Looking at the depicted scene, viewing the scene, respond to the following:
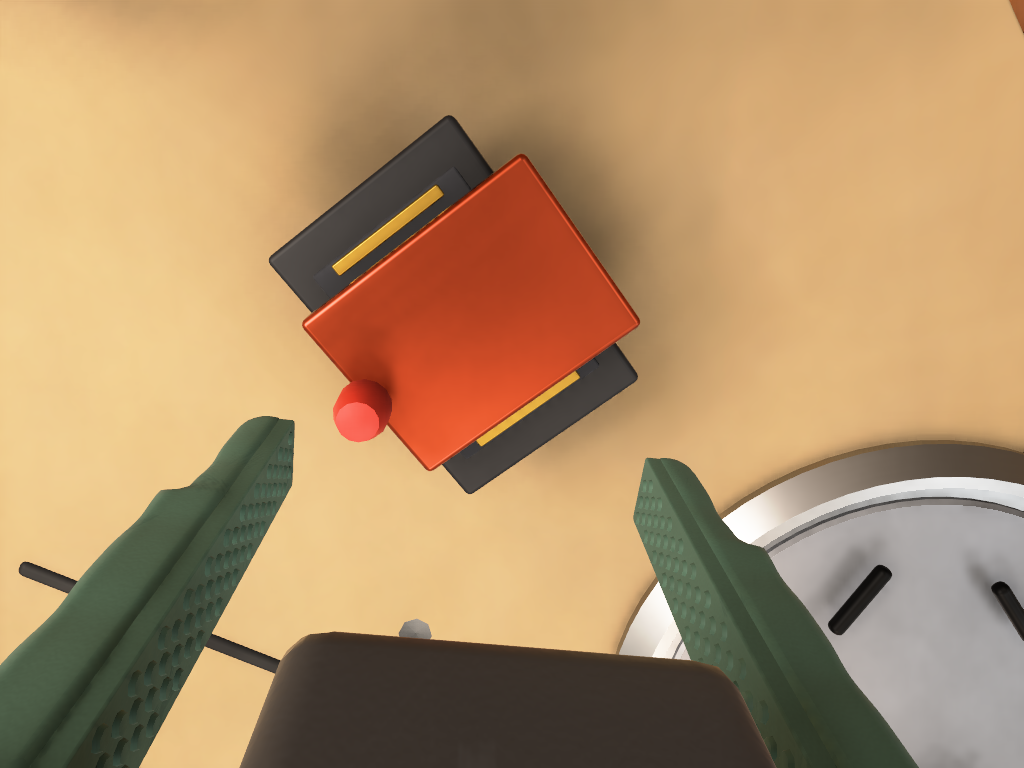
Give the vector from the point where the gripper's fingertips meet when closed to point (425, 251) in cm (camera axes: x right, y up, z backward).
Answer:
(-1.4, 5.7, -3.0)

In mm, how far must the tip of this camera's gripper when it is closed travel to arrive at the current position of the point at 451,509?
132

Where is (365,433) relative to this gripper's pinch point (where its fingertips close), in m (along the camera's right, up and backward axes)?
(-0.031, 0.007, -0.030)

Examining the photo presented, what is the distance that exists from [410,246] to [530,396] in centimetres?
5.6

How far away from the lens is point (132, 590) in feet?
0.317

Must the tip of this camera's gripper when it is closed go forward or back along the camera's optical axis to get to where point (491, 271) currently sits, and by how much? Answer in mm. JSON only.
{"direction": "forward", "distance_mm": 33}

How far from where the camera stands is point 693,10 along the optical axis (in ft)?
0.781

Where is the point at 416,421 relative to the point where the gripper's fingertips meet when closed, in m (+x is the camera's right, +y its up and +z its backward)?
(-0.019, 0.009, -0.047)

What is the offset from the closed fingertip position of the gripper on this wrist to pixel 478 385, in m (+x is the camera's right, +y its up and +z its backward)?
(0.000, 0.020, -0.044)

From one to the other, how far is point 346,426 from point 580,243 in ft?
0.271

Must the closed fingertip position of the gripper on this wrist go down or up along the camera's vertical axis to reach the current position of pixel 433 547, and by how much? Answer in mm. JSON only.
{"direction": "down", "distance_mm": 49}

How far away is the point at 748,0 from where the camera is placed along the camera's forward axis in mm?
238

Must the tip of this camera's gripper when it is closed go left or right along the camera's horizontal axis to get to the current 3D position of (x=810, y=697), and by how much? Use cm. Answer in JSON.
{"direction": "right", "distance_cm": 5.0}

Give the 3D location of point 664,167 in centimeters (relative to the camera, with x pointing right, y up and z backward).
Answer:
(5.5, 7.7, -25.4)

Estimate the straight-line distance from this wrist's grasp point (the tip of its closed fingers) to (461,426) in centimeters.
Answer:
4.9

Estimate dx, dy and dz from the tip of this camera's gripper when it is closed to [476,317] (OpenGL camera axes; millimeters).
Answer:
(0, 40, -37)

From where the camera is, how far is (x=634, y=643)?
31.2cm

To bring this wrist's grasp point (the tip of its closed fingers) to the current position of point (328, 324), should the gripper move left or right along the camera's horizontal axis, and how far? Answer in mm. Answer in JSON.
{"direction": "left", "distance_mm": 43}

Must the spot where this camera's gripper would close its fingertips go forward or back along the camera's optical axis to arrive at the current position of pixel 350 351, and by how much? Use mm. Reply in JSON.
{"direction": "forward", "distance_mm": 39}

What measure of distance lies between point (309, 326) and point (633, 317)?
0.093m
